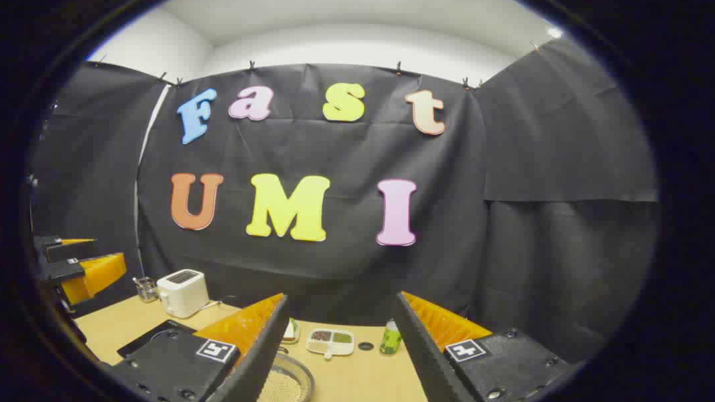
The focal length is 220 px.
what is distance of the divided tray near column 329, row 341 to the camera Answer: Approximately 56.8 cm.
Would you say the toaster near column 182, row 292 is behind the spot at pixel column 519, row 245, depth-wise, from the camera's view? Answer: No.
Distance of the spot at pixel column 370, row 250 from camera < 70 cm? Answer: No.
